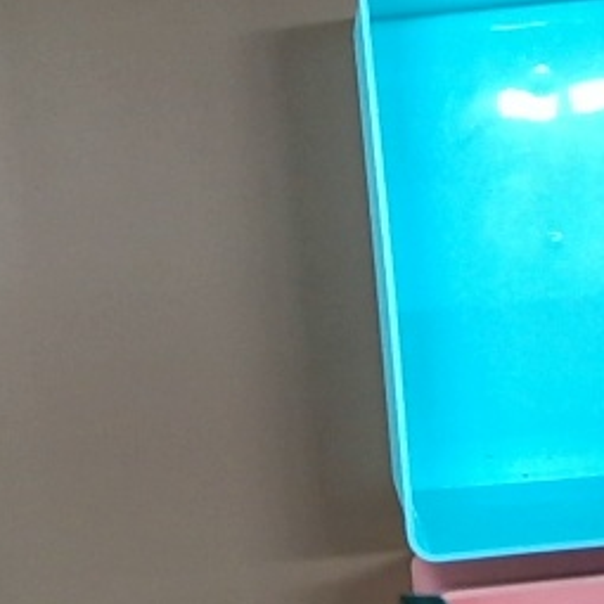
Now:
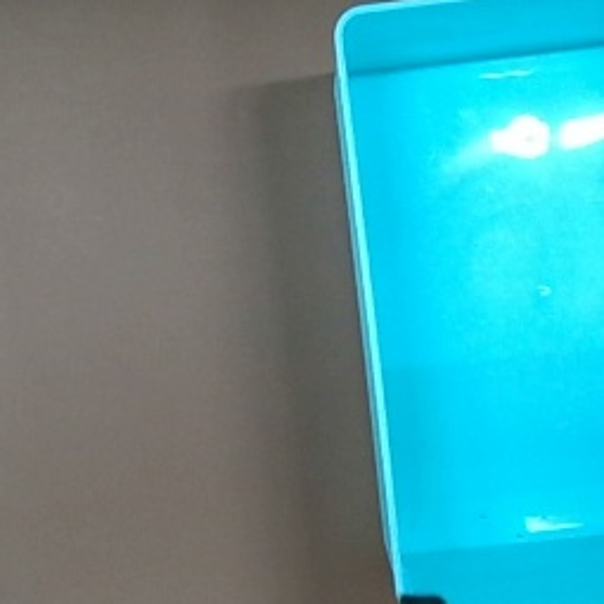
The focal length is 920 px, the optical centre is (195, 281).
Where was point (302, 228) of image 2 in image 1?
[319, 172]
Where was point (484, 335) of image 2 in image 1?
[496, 279]
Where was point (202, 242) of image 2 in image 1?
[221, 184]
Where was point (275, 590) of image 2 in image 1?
[287, 524]
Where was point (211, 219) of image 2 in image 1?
[231, 161]
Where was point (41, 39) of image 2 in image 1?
out of view
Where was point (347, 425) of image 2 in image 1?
[359, 365]
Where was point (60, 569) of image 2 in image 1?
[78, 501]
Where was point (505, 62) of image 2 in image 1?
[524, 10]
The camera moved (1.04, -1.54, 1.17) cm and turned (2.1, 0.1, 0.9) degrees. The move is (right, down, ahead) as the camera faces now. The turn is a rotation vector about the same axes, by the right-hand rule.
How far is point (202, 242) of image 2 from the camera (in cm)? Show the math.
Same point in image 1: (221, 184)
Lens distortion: small
With the camera's turn undone = (221, 184) rotated by (-2.1, -0.1, -0.9) degrees = (218, 218)
Disparity in y = 218 − 242 = -24 px
Pixels from centre = 218 − 281 = -63 px
Depth = (focal length × move down − pixels from centre × move ahead) / disparity = (920 × (-1.54) − (-63) × 1.17) / (-24) = (-1416.8 − (-73.71)) / (-24) = -1343.09 / (-24) = 56.0 cm
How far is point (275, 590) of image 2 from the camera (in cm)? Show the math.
Same point in image 1: (287, 524)
Lens distortion: small
With the camera's turn undone = (287, 524) rotated by (-2.1, -0.1, -0.9) degrees = (290, 559)
Disparity in y = 559 − 590 = -31 px
Pixels from centre = 559 − 281 = 278 px
Depth = (focal length × move down − pixels from centre × move ahead) / disparity = (920 × (-1.54) − 278 × 1.17) / (-31) = (-1416.8 − 325.26) / (-31) = -1742.06 / (-31) = 56.2 cm
